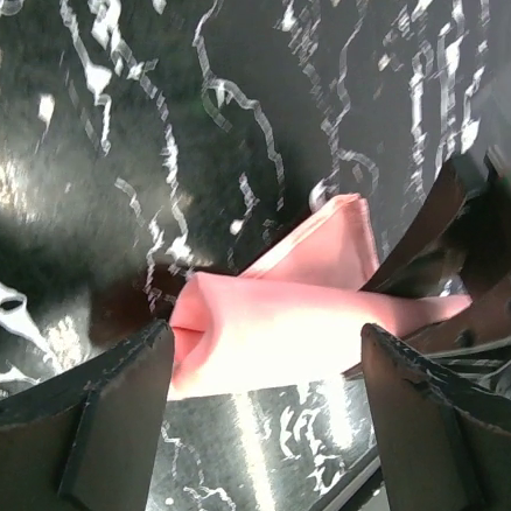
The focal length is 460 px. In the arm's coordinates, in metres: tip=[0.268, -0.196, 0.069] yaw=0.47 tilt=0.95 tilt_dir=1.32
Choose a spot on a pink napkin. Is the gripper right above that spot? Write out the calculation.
Pink napkin: at (280, 323)
Where the gripper would land: (220, 315)
Offset right in the picture ≈ 0.025 m
Offset up in the picture ≈ -0.007 m
Picture right, in the arm's axes = (cos(yaw), sin(yaw)) = (cos(0.47), sin(0.47)) = (0.892, 0.453)
Picture up, in the arm's axes = (-sin(yaw), cos(yaw)) = (-0.453, 0.892)
Move = offset right × picture right + offset up × picture up = 0.025 × (0.892, 0.453) + (-0.007) × (-0.453, 0.892) = (0.025, 0.005) m
Goal = tip + move = (0.268, -0.196) + (0.025, 0.005) = (0.293, -0.191) m
Length of the move = √(0.025² + 0.005²) = 0.025 m
Lined up (within 0.02 m)? 0.025 ≥ 0.02, so no
